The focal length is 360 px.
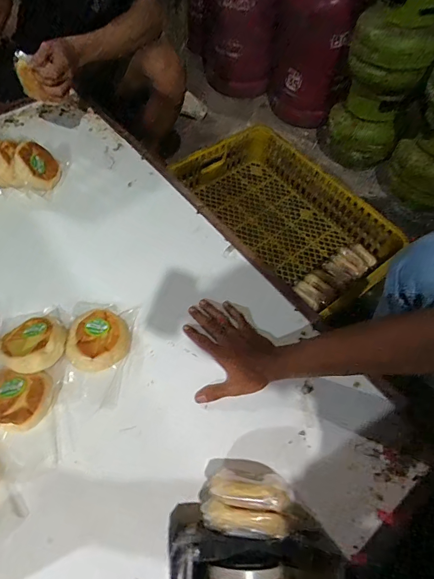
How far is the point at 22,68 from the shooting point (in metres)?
0.717

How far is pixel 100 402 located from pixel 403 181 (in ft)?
3.757

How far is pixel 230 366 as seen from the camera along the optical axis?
585mm

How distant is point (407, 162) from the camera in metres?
1.146

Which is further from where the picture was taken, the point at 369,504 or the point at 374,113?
the point at 374,113

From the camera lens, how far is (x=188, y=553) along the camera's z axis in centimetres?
40.2

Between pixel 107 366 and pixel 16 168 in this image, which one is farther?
pixel 16 168

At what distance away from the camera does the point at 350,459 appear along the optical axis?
55.0cm

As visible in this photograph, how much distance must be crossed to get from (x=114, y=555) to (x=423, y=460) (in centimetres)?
46.2

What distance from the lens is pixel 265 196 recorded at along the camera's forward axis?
1.191 metres

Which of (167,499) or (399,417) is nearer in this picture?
(167,499)

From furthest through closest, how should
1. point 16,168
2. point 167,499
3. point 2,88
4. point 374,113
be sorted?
1. point 374,113
2. point 2,88
3. point 16,168
4. point 167,499

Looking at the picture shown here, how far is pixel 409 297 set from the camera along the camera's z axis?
52.5 cm

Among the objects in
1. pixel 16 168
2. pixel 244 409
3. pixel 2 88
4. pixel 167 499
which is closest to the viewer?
pixel 167 499

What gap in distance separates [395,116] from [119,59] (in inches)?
34.55

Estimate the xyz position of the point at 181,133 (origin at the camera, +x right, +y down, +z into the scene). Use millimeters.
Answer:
(-141, -629, 1460)

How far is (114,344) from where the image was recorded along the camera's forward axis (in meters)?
0.583

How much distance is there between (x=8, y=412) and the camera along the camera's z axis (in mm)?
527

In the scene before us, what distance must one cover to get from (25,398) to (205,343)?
0.283 m

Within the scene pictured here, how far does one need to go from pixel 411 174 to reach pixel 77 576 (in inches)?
50.87

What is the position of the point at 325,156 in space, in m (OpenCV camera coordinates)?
(0.382, -0.467, 1.275)

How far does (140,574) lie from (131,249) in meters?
0.544

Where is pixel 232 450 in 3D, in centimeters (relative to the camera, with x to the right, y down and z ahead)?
(2.3, 24.4, 54.8)
